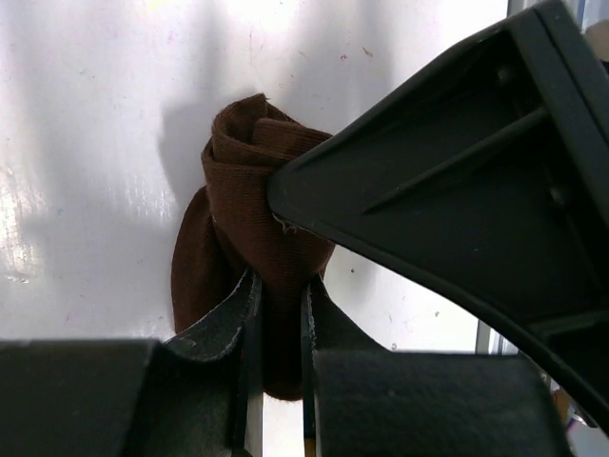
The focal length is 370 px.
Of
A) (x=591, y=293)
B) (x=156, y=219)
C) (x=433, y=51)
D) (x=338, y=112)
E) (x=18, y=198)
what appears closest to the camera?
(x=591, y=293)

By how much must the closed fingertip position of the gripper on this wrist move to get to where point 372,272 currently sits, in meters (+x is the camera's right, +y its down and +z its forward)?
(0.044, 0.005, 0.054)

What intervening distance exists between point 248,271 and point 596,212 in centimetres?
10.0

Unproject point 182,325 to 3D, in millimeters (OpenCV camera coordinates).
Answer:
(-47, 37, 144)

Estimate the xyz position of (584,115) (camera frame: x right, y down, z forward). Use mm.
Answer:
(51, -21, 67)

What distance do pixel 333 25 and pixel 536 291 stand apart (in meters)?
0.140

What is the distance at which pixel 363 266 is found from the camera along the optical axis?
0.654 ft

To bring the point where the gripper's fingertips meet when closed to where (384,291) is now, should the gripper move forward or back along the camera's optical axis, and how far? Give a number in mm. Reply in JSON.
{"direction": "forward", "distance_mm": 62}

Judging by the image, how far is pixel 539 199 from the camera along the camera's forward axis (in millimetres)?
82

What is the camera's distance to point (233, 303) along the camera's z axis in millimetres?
102

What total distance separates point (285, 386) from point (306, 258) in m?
0.045

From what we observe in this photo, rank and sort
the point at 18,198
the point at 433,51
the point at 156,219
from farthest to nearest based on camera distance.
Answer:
the point at 433,51
the point at 156,219
the point at 18,198

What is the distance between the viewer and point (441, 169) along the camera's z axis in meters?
0.086

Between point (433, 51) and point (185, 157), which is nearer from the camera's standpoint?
point (185, 157)

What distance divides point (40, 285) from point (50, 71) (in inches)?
2.74

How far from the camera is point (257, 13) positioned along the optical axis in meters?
0.147

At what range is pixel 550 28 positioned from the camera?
2.83 inches

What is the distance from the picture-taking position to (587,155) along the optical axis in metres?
0.066

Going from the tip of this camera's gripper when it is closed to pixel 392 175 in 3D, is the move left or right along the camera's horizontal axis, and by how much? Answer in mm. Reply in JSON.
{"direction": "right", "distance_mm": 30}

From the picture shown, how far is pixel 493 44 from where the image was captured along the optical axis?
0.080 m

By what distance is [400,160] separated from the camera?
0.324 ft

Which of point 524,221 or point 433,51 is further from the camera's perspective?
point 433,51

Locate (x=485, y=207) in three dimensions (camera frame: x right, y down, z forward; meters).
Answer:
(0.043, -0.006, 0.087)

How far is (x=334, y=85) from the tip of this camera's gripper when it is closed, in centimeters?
9.0

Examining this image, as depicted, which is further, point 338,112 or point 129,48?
point 338,112

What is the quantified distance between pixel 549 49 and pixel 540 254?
0.042 metres

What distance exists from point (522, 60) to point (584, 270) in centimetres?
4.5
